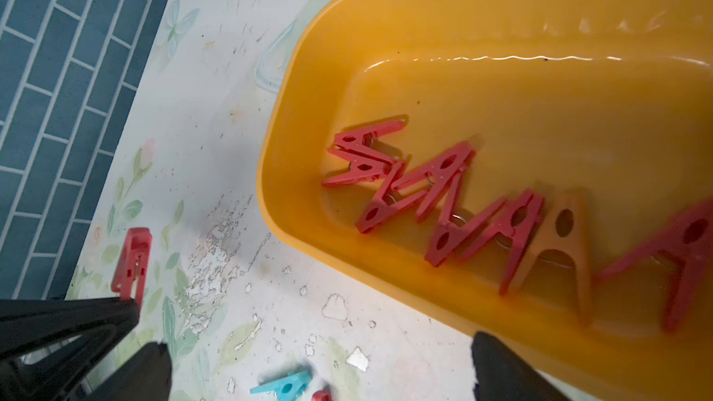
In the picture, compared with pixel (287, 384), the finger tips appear higher.
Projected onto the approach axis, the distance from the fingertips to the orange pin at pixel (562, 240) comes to 6.9 centimeters.
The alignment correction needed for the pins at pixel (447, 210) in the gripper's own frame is 8.5 centimeters right and 2.1 centimeters down.
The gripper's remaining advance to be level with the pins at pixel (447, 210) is 10.6 centimeters.
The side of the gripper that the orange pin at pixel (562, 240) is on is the right.
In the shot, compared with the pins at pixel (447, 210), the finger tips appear lower.
